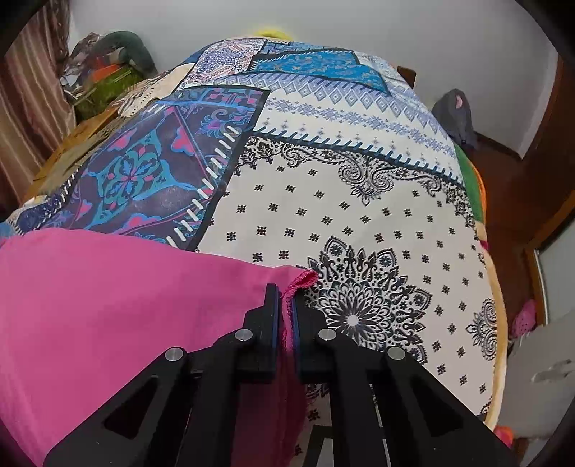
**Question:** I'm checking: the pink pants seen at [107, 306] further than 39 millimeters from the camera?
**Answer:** Yes.

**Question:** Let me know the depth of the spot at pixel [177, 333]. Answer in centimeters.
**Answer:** ~9.5 centimeters.

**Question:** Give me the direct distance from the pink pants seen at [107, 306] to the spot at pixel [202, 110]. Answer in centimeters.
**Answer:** ~20.6 centimeters.

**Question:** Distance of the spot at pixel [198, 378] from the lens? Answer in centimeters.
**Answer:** ~5.9 centimeters.

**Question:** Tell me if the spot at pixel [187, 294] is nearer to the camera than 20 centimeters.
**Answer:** Yes.

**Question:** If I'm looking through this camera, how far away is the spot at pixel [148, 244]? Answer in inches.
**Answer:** ~4.9 inches.

